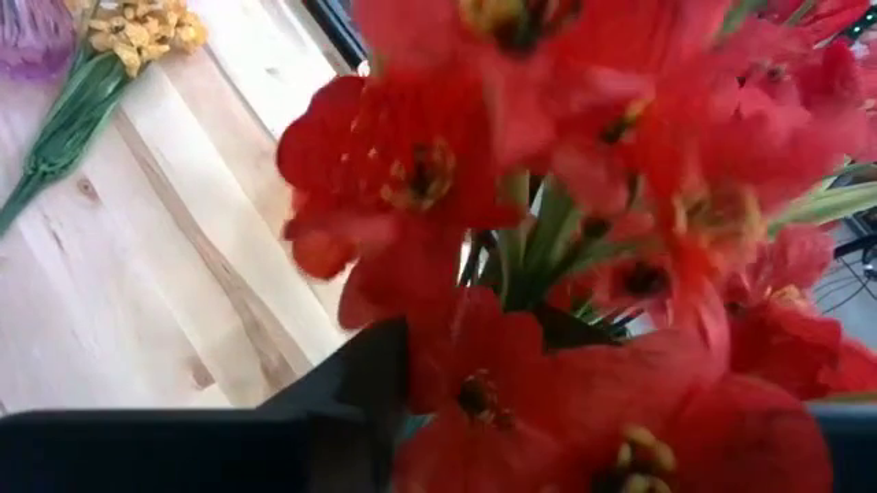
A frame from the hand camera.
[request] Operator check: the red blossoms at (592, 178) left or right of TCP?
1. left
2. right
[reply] 2. right
